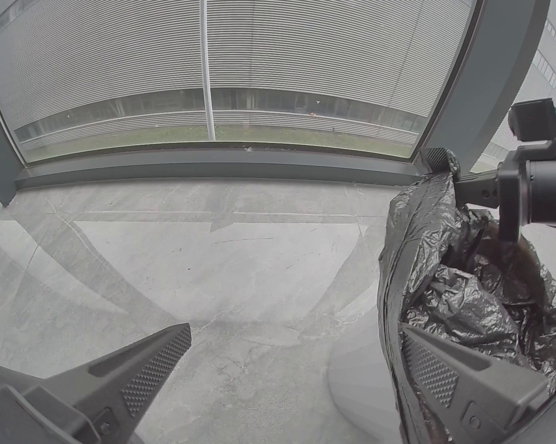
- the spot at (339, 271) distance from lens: 36 centimeters
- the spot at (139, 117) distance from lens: 43 centimeters
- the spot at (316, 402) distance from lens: 23 centimeters
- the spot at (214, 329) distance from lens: 28 centimeters
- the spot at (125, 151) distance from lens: 47 centimeters
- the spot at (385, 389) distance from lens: 23 centimeters
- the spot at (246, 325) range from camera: 29 centimeters
